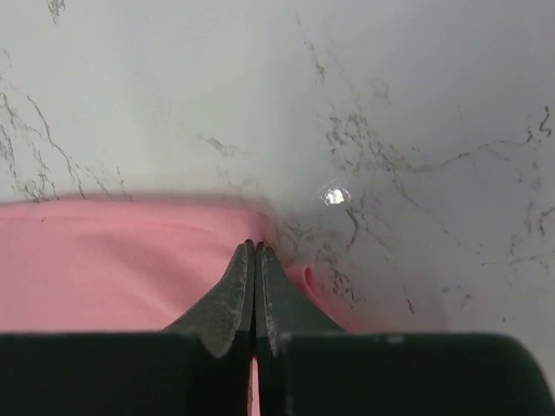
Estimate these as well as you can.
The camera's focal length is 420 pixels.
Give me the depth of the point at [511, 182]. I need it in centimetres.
11.5 cm

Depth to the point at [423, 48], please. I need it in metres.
0.118 m

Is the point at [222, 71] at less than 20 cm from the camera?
Yes

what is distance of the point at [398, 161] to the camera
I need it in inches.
5.1 in

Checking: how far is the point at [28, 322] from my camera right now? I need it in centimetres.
26.3 cm

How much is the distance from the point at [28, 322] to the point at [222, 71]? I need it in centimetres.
21.6 cm

